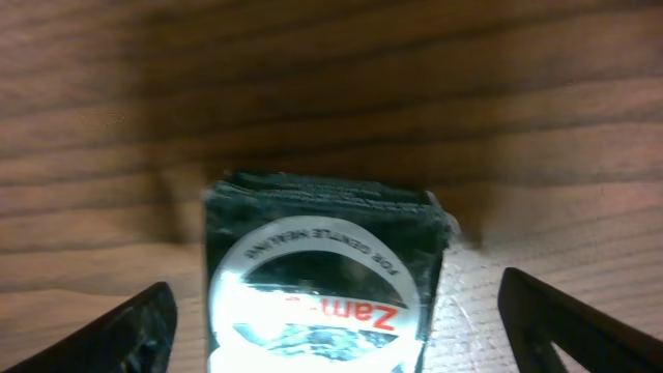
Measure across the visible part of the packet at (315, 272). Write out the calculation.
Real size ~ 5.9 cm
Edges: (207, 272), (438, 272)
Size in the image = 438 - 207 = 231 px
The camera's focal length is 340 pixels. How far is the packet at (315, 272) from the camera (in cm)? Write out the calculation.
Distance = focal length * real size / size in the image = 340 * 5.9 / 231 = 8.7 cm
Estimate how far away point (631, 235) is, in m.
0.106
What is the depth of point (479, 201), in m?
0.106
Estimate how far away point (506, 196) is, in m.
0.105
